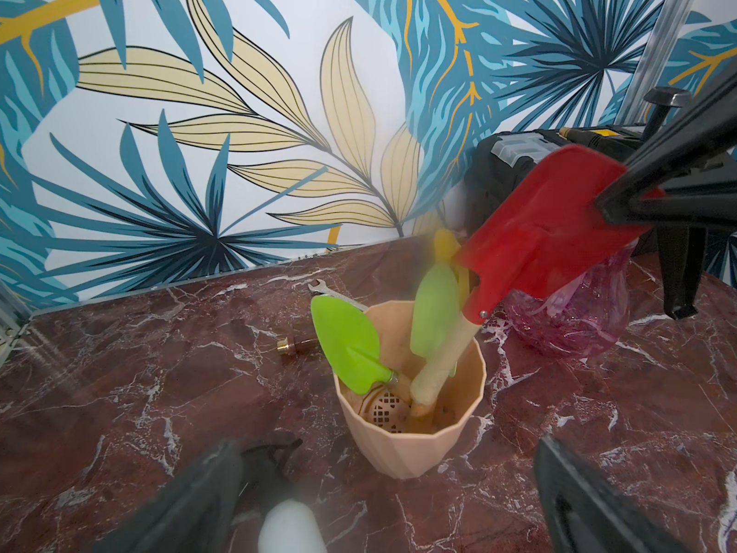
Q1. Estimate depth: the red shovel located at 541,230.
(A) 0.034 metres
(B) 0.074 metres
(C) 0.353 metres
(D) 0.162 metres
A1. (D)

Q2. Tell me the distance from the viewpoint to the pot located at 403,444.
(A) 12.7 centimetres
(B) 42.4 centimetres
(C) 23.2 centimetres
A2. (C)

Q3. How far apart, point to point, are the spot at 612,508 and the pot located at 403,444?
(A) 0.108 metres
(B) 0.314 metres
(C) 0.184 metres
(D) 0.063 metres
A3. (C)

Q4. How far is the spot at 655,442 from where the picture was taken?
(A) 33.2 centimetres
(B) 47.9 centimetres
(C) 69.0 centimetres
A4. (A)

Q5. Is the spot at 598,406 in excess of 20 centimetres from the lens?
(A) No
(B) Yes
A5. (B)

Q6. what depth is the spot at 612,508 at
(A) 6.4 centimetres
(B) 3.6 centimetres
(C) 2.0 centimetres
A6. (A)

